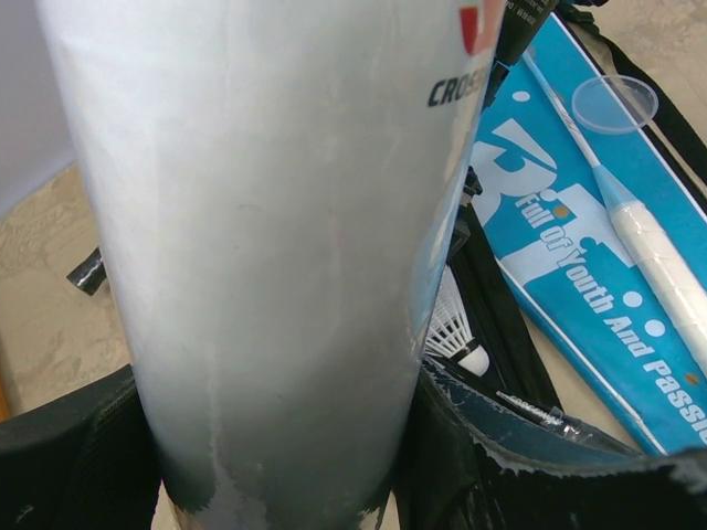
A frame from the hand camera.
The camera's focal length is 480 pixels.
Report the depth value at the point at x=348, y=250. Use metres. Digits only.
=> 0.062
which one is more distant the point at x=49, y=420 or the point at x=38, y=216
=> point at x=38, y=216
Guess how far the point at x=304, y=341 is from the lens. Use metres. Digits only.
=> 0.068
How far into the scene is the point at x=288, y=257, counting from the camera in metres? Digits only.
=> 0.060
